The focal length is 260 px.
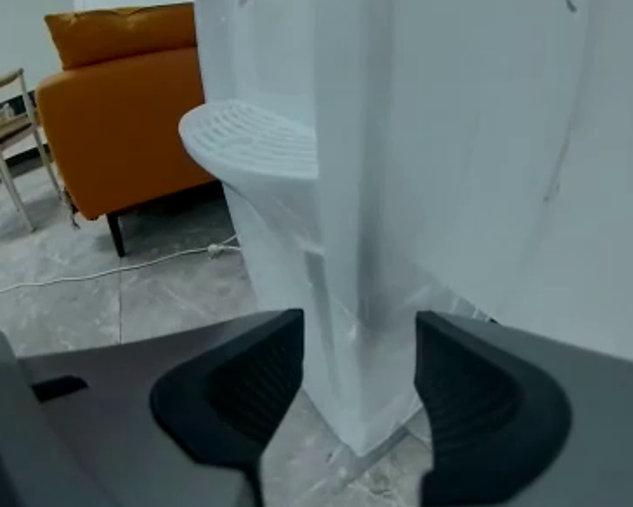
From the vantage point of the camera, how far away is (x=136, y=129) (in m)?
0.577

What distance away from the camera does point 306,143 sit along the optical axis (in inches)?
4.57

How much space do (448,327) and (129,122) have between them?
0.787m

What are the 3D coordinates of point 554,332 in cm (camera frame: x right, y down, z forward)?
(34.0, 14.0, 30.4)

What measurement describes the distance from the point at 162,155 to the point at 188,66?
24.9 cm

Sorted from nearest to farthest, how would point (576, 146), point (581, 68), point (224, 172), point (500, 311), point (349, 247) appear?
point (349, 247)
point (224, 172)
point (581, 68)
point (576, 146)
point (500, 311)

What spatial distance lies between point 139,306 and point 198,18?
640 millimetres

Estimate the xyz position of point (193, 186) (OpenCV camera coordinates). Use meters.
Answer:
(-0.377, -0.186, 0.756)

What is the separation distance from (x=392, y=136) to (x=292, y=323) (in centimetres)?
7.4

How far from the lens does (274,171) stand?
0.318ft

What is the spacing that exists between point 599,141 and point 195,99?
82.8 centimetres

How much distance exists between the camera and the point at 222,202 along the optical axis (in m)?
0.956

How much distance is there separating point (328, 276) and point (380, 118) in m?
0.068

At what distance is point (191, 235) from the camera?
0.821 m

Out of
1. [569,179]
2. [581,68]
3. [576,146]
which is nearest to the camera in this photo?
[581,68]

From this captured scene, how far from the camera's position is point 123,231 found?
847 millimetres

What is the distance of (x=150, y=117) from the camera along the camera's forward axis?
57.7cm

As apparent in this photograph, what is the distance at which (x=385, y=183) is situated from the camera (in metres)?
0.071

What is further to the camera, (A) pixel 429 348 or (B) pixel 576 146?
(B) pixel 576 146

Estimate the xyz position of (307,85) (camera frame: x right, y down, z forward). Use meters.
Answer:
(-0.007, -0.082, 0.114)

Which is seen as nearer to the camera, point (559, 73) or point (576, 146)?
point (559, 73)

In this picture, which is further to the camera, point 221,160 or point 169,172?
point 169,172

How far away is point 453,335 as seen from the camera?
0.257 feet
